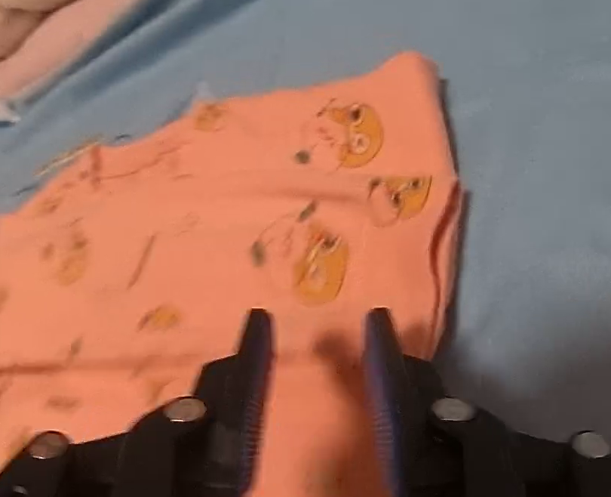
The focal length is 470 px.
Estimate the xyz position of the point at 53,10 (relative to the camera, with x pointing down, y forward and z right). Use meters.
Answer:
(-0.294, 0.467, -0.330)

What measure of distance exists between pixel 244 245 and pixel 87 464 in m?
0.146

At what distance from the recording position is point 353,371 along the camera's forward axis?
15.7 cm

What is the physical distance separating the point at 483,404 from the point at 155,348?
0.146 metres

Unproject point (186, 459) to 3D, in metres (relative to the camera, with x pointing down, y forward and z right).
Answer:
(0.039, 0.076, -0.022)

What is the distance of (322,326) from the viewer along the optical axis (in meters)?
0.172

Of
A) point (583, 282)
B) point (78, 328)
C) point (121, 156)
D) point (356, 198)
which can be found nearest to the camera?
point (583, 282)

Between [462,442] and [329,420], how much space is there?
0.085m

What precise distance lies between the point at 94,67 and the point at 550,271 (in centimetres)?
42.3

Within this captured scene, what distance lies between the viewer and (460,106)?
0.198 m

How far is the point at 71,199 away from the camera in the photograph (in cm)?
32.4

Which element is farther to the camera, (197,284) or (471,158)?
(197,284)

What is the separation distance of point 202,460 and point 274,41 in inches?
11.38

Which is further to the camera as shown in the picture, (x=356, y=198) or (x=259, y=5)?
(x=259, y=5)

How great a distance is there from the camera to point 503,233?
0.159 m

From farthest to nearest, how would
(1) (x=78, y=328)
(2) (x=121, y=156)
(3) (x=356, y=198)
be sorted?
(2) (x=121, y=156)
(1) (x=78, y=328)
(3) (x=356, y=198)

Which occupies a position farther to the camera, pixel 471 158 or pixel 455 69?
pixel 455 69

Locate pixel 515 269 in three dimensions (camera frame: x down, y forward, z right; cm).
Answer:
(0.9, 15.0, 7.4)

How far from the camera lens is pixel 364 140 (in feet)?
0.684

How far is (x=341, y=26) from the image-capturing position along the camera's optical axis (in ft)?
0.890

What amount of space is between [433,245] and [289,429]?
0.085m

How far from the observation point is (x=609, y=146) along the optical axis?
15.2 cm

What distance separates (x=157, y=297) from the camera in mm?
223
